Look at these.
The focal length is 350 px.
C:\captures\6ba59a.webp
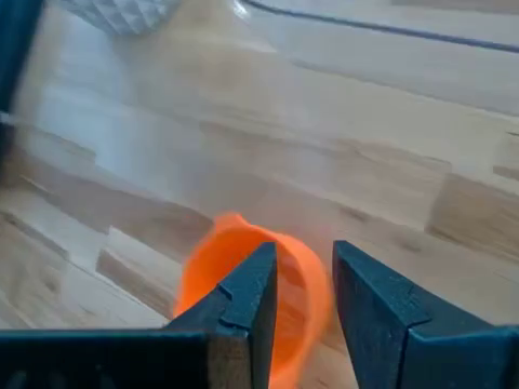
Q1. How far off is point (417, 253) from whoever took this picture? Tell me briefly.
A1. Roughly 0.202 meters.

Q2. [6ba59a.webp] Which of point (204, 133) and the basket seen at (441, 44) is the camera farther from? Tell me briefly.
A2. Point (204, 133).

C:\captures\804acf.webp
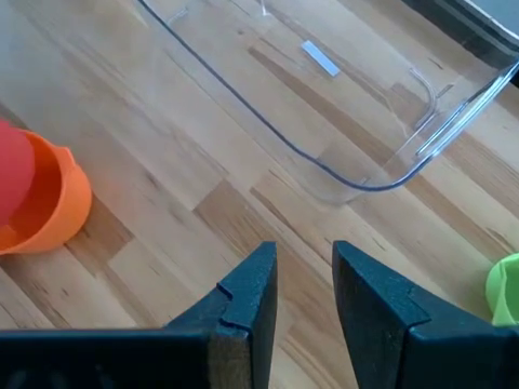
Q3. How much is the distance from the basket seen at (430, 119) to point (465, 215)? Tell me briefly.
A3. Roughly 0.087 meters.

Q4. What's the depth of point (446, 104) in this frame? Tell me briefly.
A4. Depth: 0.299 meters.

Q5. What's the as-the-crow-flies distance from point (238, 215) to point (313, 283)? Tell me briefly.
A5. Approximately 0.080 meters.

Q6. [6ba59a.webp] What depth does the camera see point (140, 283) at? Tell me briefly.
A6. 0.299 meters or so.

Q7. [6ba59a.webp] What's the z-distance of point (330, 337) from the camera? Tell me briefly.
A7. 0.220 meters from the camera.

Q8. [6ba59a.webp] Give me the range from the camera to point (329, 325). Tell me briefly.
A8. 0.221 meters or so.

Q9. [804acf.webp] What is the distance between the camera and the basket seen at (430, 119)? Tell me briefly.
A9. 0.297 meters from the camera.

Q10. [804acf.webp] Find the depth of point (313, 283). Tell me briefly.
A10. 0.272 meters or so.

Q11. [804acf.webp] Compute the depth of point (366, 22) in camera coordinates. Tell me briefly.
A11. 0.318 meters from the camera.

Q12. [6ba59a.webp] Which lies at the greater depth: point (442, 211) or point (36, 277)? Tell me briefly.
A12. Looks like point (36, 277).

